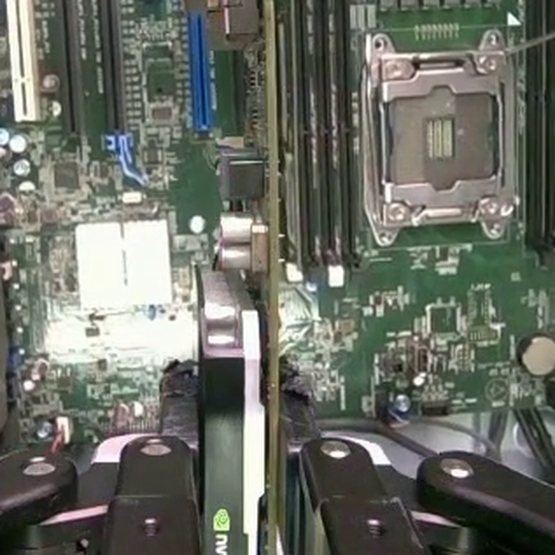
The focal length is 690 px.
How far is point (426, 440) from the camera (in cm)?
35.9
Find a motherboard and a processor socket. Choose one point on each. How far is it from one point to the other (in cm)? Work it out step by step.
Motherboard: pixel (440, 186), depth ≈ 33.9 cm
Processor socket: pixel (436, 111), depth ≈ 33.5 cm
Offset in the image plane ≈ 3.7 cm
Depth offset = 33.9 − 33.5 = 0.4 cm
Distance = √(offset in the image plane² + depth offset²) = √(3.7² + 0.4²) = 3.7 cm
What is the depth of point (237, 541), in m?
0.130
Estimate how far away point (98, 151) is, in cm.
33.2
